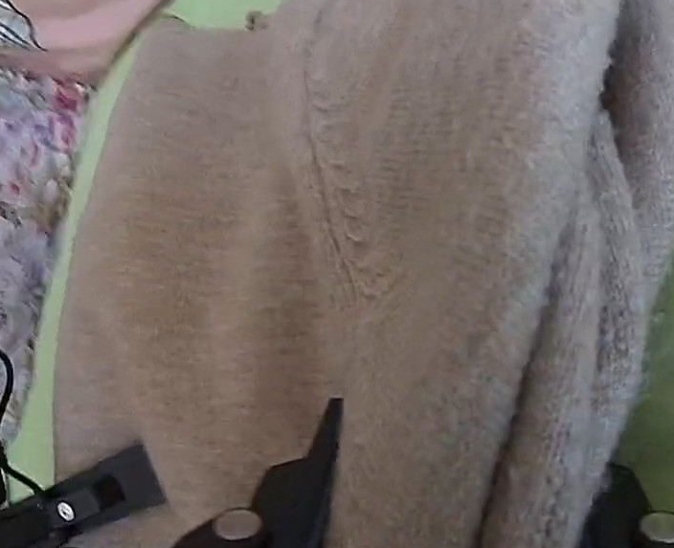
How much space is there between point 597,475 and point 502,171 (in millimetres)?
49

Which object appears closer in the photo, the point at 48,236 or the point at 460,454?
the point at 460,454

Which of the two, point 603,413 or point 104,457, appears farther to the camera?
point 104,457

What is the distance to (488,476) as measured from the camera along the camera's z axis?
0.261 ft

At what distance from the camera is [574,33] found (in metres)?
0.09

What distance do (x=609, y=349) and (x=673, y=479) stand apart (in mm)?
34

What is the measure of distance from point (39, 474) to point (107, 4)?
0.45 meters

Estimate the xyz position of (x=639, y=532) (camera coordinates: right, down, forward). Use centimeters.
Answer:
(4.2, 3.8, 7.1)

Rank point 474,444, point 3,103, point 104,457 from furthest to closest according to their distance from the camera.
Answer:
point 3,103
point 104,457
point 474,444

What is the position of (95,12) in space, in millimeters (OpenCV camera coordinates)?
(-236, -238, 485)

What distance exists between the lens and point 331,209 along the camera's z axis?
117mm

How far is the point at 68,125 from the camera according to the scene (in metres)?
0.66

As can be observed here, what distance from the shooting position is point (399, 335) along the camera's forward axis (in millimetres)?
92

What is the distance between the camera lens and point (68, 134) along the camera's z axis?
2.166ft

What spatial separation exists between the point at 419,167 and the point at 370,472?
2.02 inches

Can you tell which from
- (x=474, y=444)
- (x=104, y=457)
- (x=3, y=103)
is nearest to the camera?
(x=474, y=444)

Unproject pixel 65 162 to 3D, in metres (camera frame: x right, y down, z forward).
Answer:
(-0.336, -0.132, 0.662)

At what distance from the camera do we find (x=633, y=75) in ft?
0.33

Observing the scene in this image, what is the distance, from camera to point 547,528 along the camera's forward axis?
7.4 centimetres

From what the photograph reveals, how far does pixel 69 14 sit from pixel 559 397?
57.3 cm

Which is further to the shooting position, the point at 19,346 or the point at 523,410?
the point at 19,346

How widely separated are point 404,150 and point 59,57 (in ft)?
1.99

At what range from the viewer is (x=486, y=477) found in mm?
80
